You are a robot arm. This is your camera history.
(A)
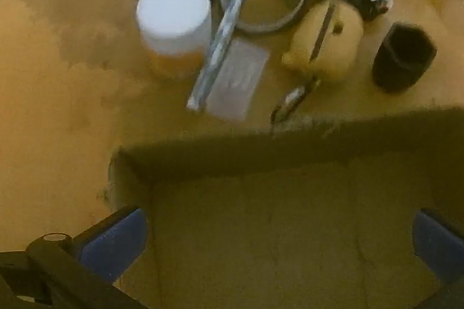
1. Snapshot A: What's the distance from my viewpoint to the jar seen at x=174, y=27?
10.8 in
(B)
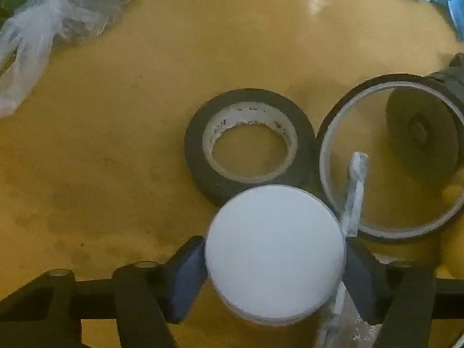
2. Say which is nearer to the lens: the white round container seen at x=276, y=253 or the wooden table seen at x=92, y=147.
the white round container
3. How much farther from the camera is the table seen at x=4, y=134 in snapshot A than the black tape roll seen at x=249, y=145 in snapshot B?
2.1 in
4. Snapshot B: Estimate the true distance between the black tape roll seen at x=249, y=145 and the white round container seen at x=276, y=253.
4.3 in
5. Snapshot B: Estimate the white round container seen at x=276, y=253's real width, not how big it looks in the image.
2.0 in
